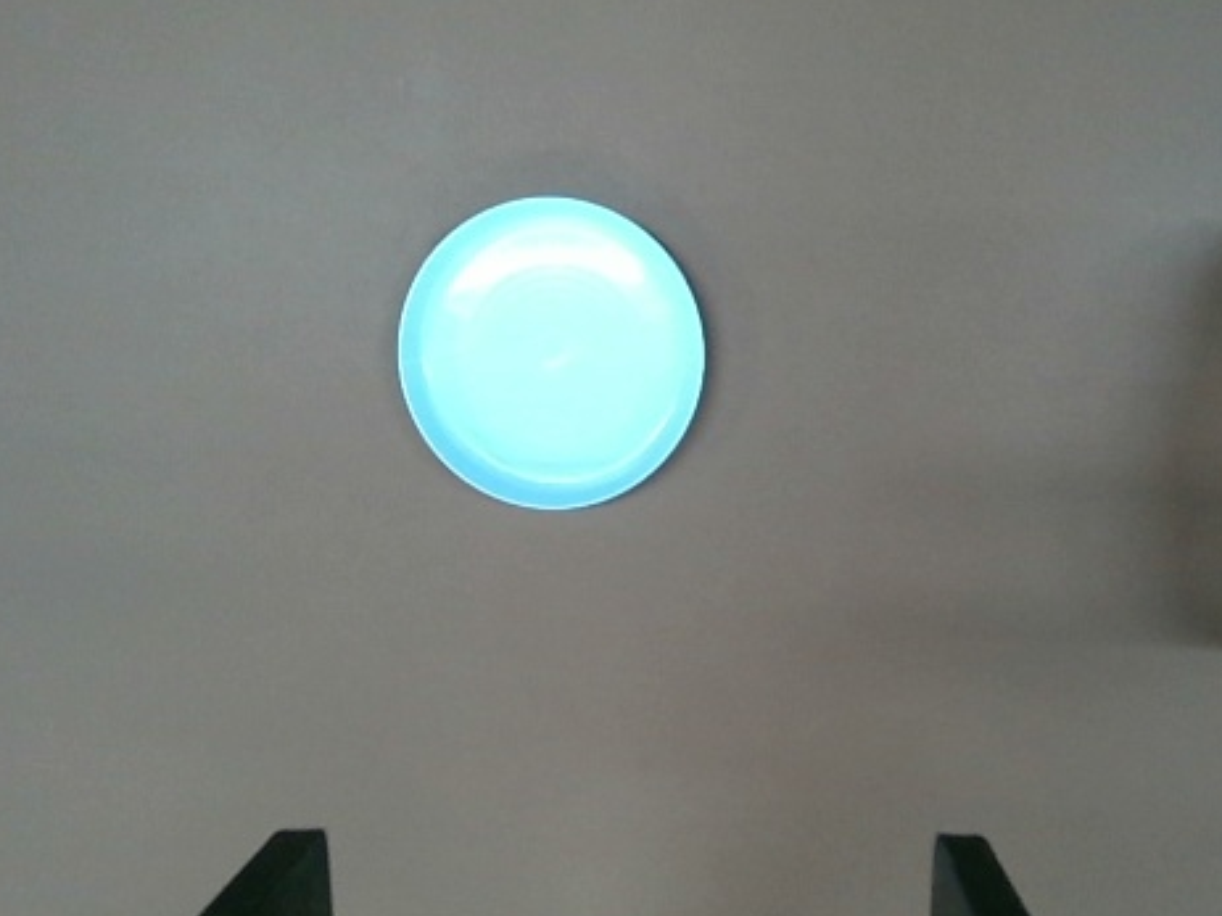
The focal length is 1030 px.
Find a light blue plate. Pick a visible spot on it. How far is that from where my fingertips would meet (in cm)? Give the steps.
Where the fingertips would meet: pixel (630, 891), depth ≈ 16.4 cm
Light blue plate: pixel (547, 328), depth ≈ 61.7 cm
Ahead = object depth - fingertip depth = 61.7 - 16.4 = 45.3 cm
Right of the fingertips ≈ -7.8 cm
Down from the fingertips ≈ -16.8 cm
Total distance = √(ahead² + right² + down²) = √(45.3² + (-7.8)² + (-16.8)²) = 48.9 cm
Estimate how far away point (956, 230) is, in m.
0.601
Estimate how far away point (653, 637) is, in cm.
65.3
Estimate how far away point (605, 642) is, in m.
0.655
